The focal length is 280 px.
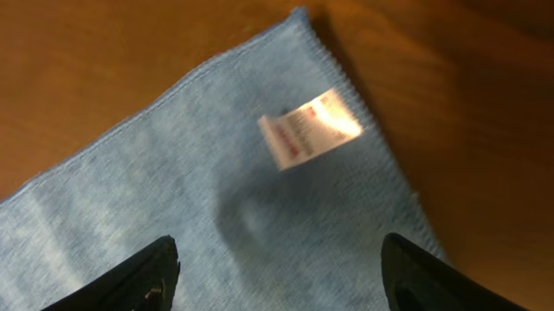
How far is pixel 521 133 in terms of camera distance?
10.6 cm

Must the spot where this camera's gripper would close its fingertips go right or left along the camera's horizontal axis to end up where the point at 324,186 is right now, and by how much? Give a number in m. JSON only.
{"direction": "right", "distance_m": 0.020}

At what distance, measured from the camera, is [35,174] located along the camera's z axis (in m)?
0.124

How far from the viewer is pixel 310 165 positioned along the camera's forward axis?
4.37 inches

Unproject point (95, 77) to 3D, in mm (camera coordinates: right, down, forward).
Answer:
(-77, -33, 120)

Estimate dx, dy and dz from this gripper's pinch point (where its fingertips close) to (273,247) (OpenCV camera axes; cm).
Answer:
(0.0, 0.4, 2.1)

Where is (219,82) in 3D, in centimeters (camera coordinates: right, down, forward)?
(-2.2, -2.9, 11.4)

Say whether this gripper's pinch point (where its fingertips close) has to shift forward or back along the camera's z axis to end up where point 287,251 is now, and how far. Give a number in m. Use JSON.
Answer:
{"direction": "forward", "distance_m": 0.021}

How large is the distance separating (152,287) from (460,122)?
121mm

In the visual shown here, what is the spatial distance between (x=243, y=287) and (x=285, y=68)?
92 millimetres

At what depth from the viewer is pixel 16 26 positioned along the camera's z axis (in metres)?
0.123

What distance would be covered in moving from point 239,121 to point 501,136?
102 mm

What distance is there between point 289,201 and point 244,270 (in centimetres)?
3.5

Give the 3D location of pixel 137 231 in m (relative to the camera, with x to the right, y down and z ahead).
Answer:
(-0.059, 0.033, 0.121)

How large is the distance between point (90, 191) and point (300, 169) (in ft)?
0.302

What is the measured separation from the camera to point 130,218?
121mm

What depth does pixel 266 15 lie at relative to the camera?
0.112 m

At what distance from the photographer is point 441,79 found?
10.8 centimetres

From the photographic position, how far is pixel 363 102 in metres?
0.110

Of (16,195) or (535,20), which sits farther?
(16,195)

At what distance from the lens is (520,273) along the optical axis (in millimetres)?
107

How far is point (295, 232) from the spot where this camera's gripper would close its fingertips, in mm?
22
